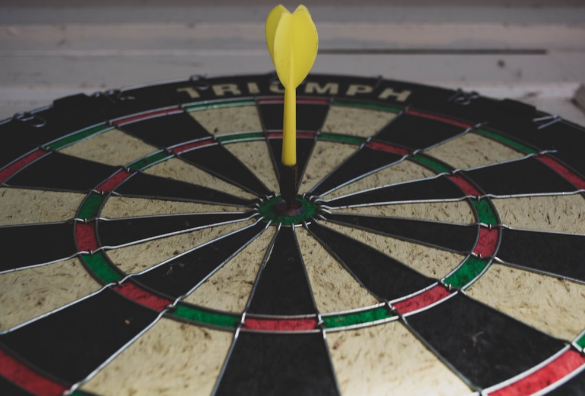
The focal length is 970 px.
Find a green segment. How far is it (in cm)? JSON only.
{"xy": [357, 317], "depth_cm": 41.6}
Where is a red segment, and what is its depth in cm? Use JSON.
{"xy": [280, 324], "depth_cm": 41.2}
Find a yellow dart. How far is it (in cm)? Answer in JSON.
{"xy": [290, 73], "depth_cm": 43.8}
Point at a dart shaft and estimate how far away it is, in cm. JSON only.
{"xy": [289, 127], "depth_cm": 44.6}
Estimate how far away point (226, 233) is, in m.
0.473
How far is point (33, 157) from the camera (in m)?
0.540
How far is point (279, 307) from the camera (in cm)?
42.0
